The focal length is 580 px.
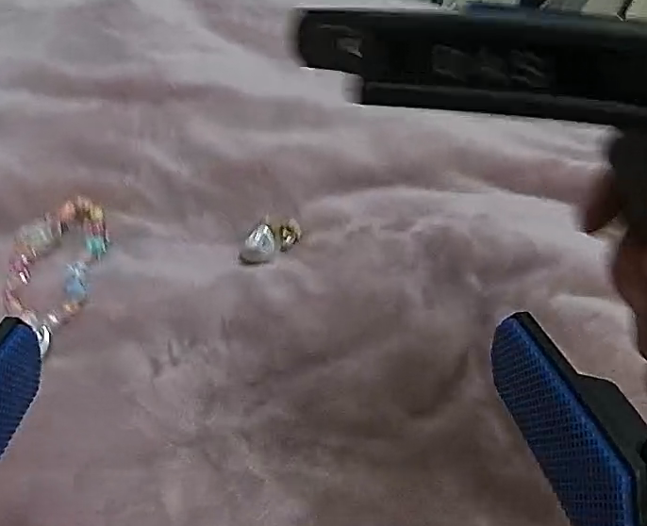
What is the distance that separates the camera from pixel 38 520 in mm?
178

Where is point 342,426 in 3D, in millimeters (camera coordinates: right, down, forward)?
(9, 71, 244)

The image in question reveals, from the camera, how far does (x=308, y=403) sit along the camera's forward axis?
9.80 inches

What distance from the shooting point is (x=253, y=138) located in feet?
1.21

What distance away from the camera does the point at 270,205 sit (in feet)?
1.14

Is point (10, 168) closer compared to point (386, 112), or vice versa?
point (10, 168)

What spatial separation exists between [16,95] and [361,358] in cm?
28.7

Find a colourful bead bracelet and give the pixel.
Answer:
[59,268]

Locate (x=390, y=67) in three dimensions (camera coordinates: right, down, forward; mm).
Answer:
(15, -41, 118)

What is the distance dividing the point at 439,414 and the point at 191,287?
0.14 m

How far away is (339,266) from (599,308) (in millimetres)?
164

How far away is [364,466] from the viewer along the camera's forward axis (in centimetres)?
23.2

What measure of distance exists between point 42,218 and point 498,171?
31.1 centimetres

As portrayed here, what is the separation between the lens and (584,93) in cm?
10.4

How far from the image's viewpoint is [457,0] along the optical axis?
2002mm

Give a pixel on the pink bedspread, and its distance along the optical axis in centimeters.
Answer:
[256,456], 22.5 centimeters

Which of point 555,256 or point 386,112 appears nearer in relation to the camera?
point 555,256

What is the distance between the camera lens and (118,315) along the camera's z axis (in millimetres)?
260

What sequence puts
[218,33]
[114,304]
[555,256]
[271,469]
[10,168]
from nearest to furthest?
[271,469] < [114,304] < [10,168] < [555,256] < [218,33]
